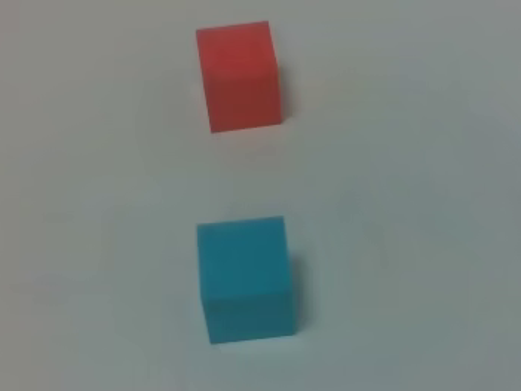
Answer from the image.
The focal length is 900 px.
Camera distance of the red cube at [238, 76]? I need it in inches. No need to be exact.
19 inches
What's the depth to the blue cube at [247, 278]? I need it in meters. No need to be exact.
0.40 meters
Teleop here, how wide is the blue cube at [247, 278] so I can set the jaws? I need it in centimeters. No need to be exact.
4 centimeters
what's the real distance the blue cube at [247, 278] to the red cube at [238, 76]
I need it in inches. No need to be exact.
5 inches
